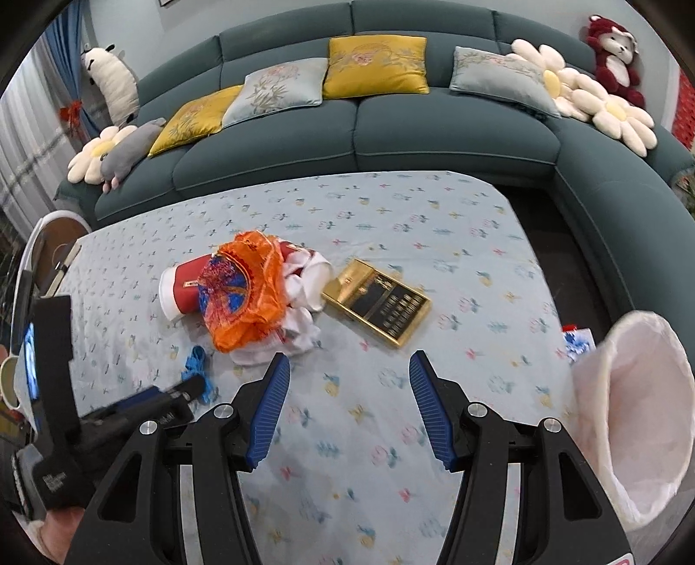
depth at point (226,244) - 0.229m
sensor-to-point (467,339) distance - 0.224m
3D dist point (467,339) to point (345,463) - 0.149m
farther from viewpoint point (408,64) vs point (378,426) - Point (408,64)
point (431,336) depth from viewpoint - 0.232m
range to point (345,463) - 0.179m
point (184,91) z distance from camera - 0.951m
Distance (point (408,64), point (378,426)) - 1.095m
